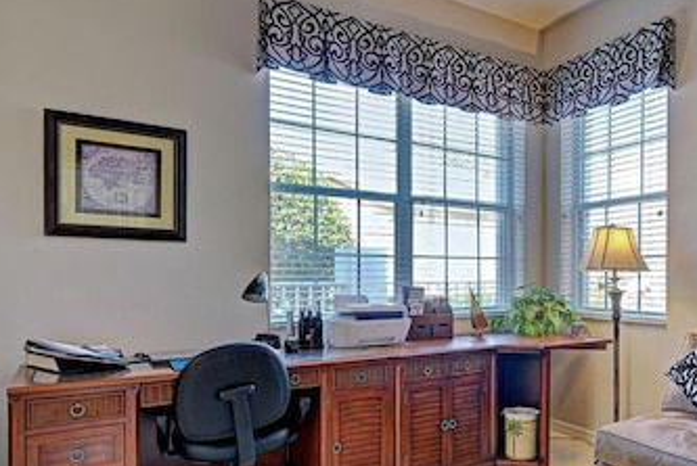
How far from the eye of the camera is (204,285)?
3.04m

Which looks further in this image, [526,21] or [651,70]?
[526,21]

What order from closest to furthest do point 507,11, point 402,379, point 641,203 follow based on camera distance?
1. point 402,379
2. point 641,203
3. point 507,11

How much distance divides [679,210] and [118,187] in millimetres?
2984

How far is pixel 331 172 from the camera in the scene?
3.44 meters

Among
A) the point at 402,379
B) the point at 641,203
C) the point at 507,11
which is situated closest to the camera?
the point at 402,379

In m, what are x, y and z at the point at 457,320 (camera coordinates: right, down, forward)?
(0.75, 0.60, 3.62)

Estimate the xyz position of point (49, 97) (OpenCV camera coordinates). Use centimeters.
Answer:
(-125, -57, 286)

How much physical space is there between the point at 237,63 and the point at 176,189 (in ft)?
2.46

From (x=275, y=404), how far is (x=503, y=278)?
2148 millimetres

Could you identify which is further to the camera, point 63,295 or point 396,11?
point 396,11

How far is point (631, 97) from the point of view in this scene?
3.28 m

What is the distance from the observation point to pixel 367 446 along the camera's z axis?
2.65m

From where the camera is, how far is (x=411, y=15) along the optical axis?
3671 millimetres

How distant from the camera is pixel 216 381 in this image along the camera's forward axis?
2.27 metres

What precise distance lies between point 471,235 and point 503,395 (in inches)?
45.5

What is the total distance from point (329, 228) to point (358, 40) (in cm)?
109

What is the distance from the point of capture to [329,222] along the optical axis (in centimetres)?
341

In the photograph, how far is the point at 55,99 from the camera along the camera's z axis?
2.87 metres

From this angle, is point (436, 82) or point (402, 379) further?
point (436, 82)

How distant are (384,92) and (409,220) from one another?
79 centimetres

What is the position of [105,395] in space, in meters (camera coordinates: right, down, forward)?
(-0.88, 0.63, 2.26)

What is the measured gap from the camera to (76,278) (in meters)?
2.83
